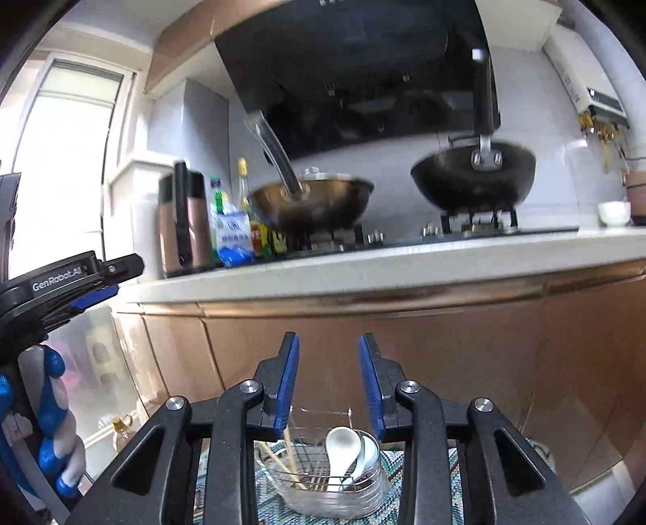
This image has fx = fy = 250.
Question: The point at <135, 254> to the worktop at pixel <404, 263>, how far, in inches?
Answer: 10.9 inches

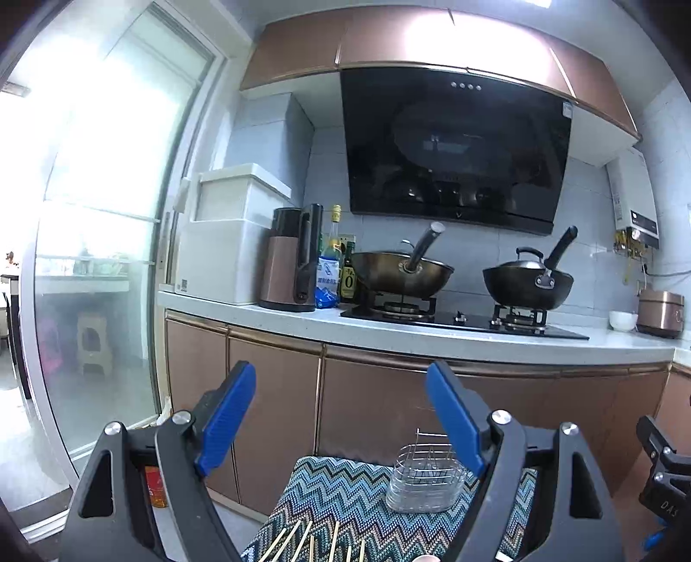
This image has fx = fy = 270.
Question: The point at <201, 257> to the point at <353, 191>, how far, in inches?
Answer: 25.3 inches

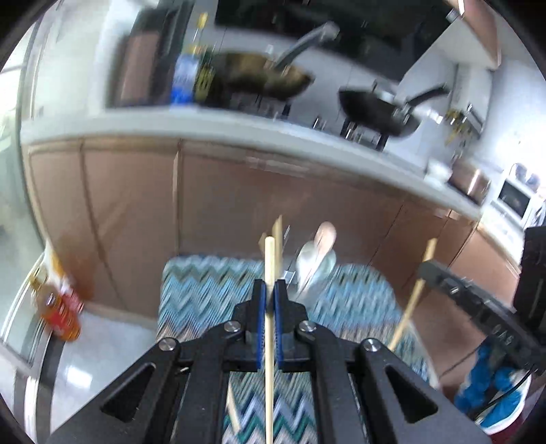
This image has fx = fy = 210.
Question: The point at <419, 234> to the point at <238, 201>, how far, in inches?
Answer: 23.3 inches

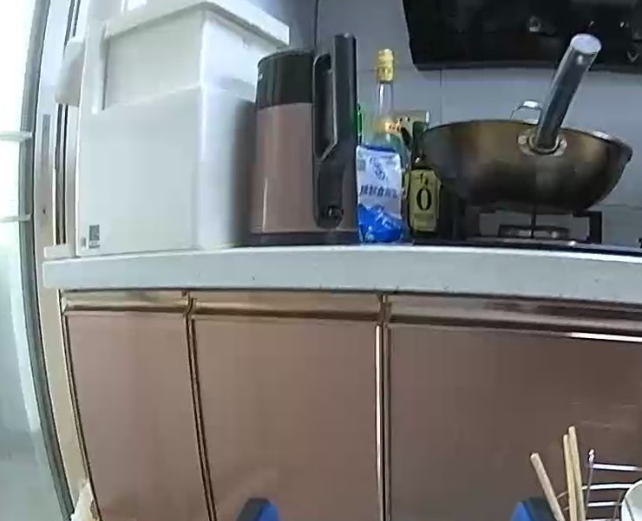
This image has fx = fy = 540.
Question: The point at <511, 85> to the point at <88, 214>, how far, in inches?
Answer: 32.9 inches

